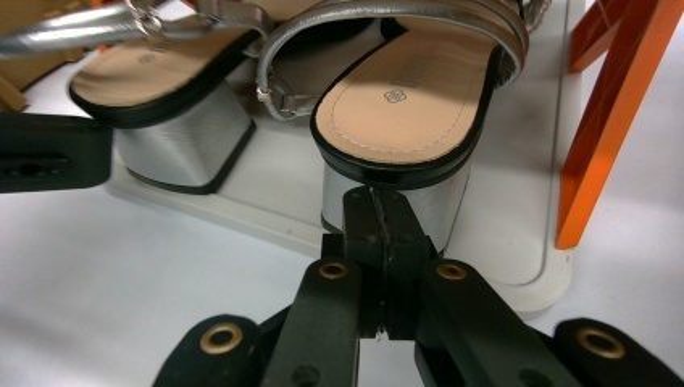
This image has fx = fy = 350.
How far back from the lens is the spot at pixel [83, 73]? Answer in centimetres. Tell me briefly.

In camera coordinates, the spot at pixel [83, 73] has a depth of 14.0 cm.

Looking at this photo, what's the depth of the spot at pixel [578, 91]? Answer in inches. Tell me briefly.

Along the camera's viewing axis, the spot at pixel [578, 91] is 7.0 in out.

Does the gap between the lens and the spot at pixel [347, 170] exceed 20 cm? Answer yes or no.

no

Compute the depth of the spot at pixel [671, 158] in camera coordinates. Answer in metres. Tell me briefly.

The camera is separated from the spot at pixel [671, 158] by 0.163 m.

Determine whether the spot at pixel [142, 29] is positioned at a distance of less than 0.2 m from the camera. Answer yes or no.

yes

